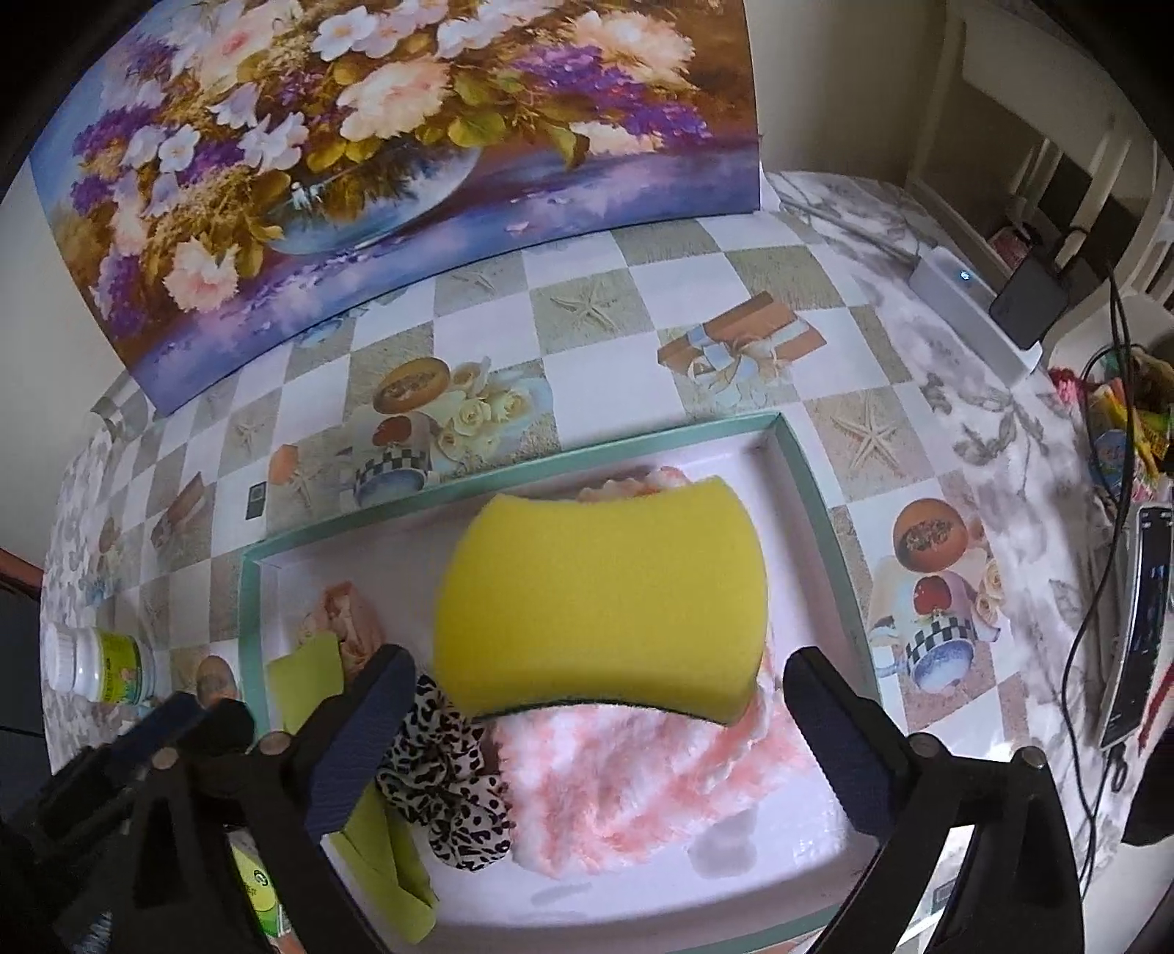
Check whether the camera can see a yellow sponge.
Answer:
Yes.
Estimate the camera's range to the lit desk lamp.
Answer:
Can't see any lit desk lamp.
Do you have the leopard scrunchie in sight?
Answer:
Yes.
